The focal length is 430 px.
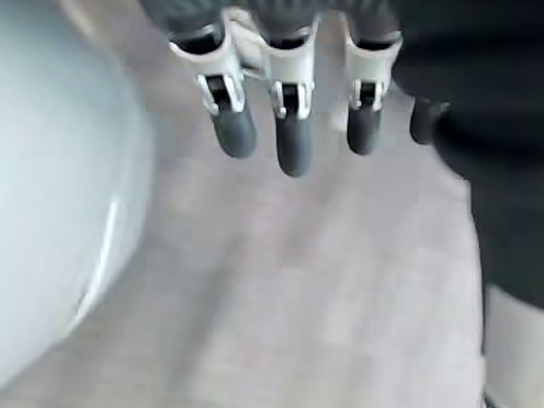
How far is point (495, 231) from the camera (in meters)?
0.063

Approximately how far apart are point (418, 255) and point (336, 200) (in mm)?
194

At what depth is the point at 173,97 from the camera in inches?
23.14

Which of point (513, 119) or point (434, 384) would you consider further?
point (434, 384)

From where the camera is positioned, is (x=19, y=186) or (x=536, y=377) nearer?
(x=536, y=377)

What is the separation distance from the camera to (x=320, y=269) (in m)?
0.651

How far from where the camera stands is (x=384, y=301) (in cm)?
69.2

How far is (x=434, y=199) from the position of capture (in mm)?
748

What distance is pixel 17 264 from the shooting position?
0.175 m

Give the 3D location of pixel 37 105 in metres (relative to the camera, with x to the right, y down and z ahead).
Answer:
(-0.079, -0.033, 0.166)

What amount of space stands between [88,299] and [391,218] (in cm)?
55.7

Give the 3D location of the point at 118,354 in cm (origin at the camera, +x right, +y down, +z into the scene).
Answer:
(-18.1, 18.2, 53.7)

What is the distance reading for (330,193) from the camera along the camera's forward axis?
2.190 ft

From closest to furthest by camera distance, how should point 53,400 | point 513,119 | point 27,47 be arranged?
1. point 513,119
2. point 27,47
3. point 53,400

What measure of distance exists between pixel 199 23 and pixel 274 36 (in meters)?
0.039

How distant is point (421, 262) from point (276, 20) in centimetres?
68.5

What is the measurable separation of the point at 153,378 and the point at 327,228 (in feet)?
1.036

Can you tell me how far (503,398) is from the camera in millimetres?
74

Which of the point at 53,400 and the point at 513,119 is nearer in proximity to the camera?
the point at 513,119

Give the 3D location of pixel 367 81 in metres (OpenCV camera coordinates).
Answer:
(0.033, -0.042, 0.147)

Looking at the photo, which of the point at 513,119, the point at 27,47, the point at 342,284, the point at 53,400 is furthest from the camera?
the point at 342,284

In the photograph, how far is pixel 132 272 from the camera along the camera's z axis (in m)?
0.552
